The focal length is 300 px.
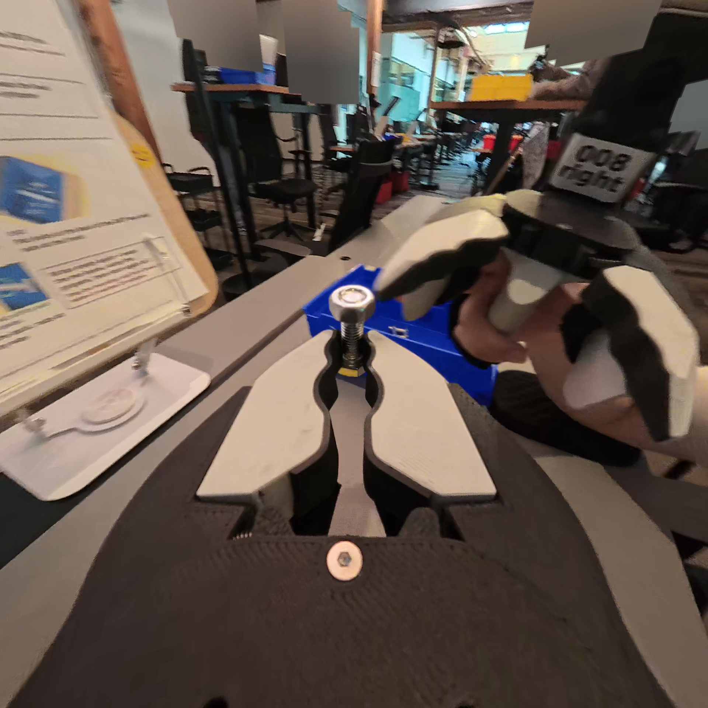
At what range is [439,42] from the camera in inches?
180.52

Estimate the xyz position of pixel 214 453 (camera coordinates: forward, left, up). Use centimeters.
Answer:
(7.3, 3.4, -2.4)

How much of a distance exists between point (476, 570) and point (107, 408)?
1.661ft

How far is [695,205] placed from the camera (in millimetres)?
1611

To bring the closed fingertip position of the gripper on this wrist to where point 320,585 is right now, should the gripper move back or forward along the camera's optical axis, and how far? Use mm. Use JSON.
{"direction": "back", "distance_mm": 97}

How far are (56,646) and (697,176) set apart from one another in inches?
112.71

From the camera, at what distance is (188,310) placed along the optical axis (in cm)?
37.3

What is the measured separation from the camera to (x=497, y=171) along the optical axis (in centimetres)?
163.7

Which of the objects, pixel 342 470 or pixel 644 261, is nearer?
pixel 644 261

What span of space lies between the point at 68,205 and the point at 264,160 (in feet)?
9.26

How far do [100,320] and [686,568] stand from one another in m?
0.77

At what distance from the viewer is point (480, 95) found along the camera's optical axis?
1.58 meters

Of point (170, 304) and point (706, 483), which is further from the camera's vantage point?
point (706, 483)

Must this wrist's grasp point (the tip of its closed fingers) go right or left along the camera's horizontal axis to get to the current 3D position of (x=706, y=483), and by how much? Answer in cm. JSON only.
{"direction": "right", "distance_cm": 130.6}

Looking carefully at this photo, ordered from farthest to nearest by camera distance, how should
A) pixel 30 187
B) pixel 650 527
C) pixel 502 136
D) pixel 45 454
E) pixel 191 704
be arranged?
pixel 502 136 > pixel 45 454 > pixel 650 527 > pixel 30 187 > pixel 191 704

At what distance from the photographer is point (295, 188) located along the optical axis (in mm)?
2649

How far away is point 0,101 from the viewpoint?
25.0 cm

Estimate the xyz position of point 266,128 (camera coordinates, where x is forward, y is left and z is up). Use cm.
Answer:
(250.0, 73.7, 189.4)

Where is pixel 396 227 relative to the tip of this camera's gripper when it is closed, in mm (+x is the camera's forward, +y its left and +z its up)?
(1139, -186, 537)

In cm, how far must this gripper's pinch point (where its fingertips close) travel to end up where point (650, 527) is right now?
40.6

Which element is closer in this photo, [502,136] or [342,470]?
[342,470]

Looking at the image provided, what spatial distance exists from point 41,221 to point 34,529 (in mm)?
301

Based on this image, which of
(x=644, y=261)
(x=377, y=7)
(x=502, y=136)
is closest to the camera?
(x=644, y=261)

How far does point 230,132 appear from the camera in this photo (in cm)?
211.5

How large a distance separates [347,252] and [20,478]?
36.60 inches

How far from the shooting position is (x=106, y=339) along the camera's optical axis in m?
0.31

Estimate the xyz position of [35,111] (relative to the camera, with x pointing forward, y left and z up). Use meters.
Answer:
(0.266, 0.286, 0.218)
